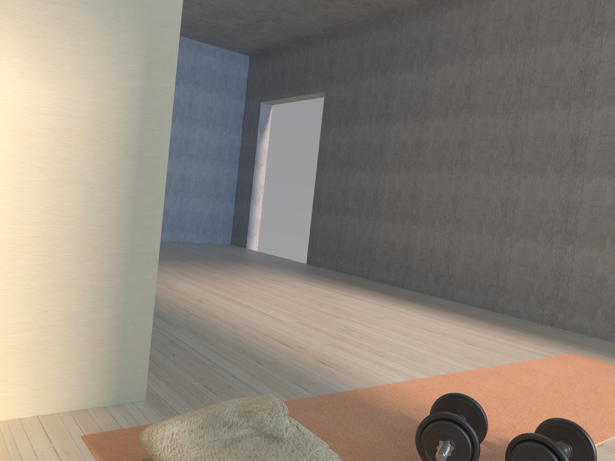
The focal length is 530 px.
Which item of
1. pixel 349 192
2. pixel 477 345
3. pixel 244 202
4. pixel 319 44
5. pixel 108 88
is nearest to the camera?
pixel 108 88

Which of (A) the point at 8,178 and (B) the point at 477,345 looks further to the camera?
(B) the point at 477,345

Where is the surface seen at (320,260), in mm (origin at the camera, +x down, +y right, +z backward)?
(353, 150, -6191)

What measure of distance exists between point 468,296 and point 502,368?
195cm

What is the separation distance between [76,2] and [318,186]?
483 cm

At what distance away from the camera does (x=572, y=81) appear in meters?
3.94

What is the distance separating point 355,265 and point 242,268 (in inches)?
47.9

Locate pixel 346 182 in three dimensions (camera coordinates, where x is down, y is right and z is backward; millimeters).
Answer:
(-528, 435, -5894)

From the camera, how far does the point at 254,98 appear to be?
7.58 metres

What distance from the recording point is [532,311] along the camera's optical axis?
4087mm

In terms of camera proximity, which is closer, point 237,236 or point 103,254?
point 103,254

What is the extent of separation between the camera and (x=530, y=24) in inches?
167

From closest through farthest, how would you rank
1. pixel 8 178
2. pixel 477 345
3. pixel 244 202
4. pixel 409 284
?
pixel 8 178 → pixel 477 345 → pixel 409 284 → pixel 244 202

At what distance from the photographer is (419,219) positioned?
16.5ft

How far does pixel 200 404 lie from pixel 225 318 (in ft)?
4.29

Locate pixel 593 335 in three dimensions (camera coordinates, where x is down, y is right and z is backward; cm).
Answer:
(73, 200, -372)

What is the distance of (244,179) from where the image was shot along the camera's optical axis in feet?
25.2

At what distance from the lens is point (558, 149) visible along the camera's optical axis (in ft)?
13.1

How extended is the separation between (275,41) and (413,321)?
4.63 m

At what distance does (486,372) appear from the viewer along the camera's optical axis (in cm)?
255

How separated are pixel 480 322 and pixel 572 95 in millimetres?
1810

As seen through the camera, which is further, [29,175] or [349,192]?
[349,192]

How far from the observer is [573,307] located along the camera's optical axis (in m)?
3.84
